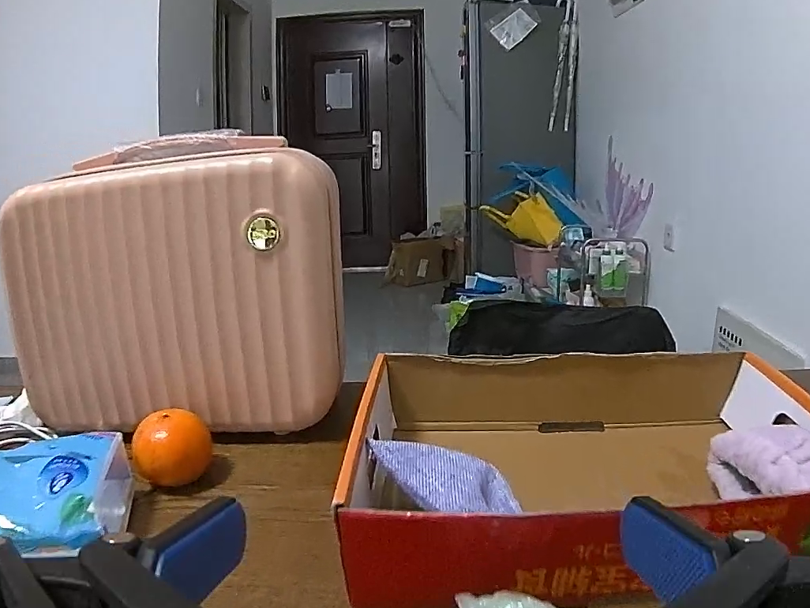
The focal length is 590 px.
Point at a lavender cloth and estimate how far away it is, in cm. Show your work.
Position in the image: (442, 477)
Opposite edges: (383, 473), (510, 487)
Size in the image = sqrt((510 - 383)^2 + (487 - 473)^2) = 128 px
Real size: about 8.0 cm
Depth = focal length * real size / size in the image = 590 * 8.0 / 128 = 36.9 cm
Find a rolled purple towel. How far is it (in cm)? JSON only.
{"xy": [771, 467], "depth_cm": 33.6}
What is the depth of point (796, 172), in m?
1.092
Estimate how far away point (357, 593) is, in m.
0.296
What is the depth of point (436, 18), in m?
4.162
